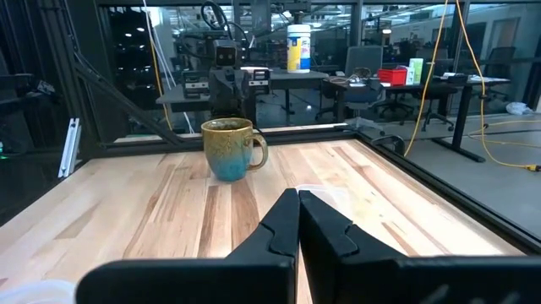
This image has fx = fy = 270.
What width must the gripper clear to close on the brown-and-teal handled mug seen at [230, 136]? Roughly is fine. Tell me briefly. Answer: About 12 cm across.
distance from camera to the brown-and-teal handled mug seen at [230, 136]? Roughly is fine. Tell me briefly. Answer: Roughly 51 cm.
